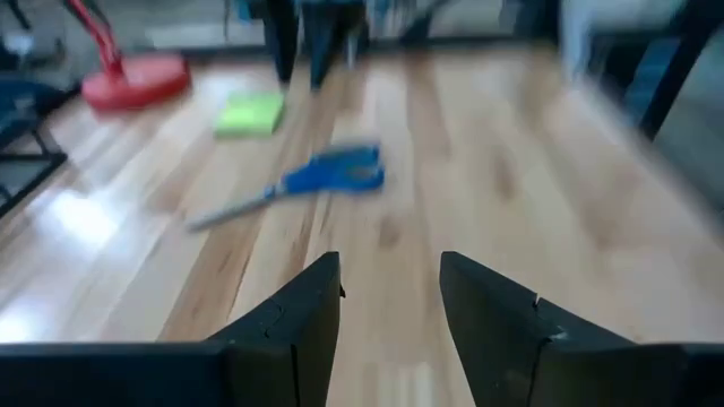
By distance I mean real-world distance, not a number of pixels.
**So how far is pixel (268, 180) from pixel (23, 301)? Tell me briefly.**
Close to 20.8 cm.

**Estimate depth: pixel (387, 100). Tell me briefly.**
Somewhere near 48.5 cm.

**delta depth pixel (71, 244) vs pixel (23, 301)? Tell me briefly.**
by 4.2 cm

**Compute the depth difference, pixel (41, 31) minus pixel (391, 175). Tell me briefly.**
316.8 cm behind.

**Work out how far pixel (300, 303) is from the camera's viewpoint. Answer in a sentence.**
It's about 7.2 cm away.

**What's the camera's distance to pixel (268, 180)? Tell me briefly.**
Around 36.5 cm.

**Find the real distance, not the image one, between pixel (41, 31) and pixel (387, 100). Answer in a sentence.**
They're about 465.9 cm apart.

